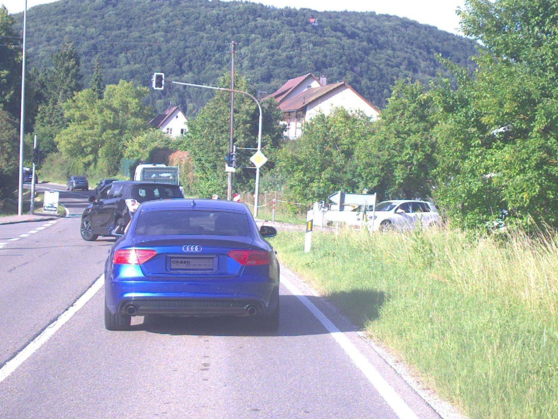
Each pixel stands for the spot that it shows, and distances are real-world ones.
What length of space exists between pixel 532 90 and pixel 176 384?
13897mm

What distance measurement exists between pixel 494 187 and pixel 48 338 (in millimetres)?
12018

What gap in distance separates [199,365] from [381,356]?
1.78 metres

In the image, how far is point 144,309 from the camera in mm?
12480

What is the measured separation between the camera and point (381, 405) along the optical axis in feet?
29.7

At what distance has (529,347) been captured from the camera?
10522 millimetres

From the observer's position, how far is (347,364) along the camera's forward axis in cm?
1110

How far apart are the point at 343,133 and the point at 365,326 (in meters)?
50.1

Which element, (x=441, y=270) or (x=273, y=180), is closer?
(x=441, y=270)

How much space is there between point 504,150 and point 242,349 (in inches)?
497

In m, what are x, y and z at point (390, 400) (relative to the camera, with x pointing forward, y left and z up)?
(9.18, -0.80, -1.36)

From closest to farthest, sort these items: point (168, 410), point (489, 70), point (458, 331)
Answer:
point (168, 410), point (458, 331), point (489, 70)

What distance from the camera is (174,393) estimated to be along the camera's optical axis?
9.42m

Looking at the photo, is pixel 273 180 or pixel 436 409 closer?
pixel 436 409

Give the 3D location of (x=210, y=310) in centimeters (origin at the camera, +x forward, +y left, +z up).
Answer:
(1228, 66, -96)

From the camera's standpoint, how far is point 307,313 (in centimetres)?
1559

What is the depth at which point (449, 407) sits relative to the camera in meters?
9.17

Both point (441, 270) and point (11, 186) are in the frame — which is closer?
point (441, 270)

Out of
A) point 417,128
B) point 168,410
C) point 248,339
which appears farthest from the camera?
point 417,128

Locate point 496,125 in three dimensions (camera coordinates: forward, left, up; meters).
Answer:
(23.94, -4.07, 1.56)

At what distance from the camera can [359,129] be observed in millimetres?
67865

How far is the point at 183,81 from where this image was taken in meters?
57.3

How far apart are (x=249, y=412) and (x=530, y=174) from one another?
580 inches
